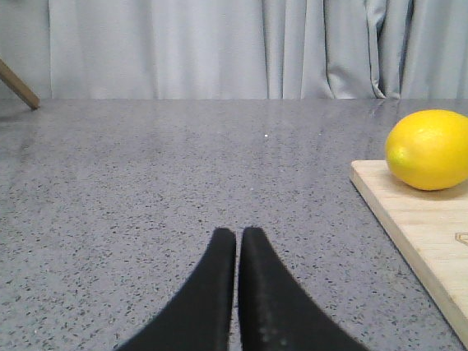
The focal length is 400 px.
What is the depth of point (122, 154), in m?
0.463
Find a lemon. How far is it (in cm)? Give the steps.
Position in the image: (435, 149)
Edges: (435, 109), (435, 190)
Apparent size = 190 - 109 = 81 px
Physical size ≈ 6.5 cm
Distance from the camera = focal length * physical size / apparent size = 400 * 6.5 / 81 = 32.1 cm
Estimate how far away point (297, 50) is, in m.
0.680
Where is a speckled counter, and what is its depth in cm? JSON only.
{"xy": [140, 182], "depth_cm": 39.1}
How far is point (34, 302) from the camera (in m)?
0.238
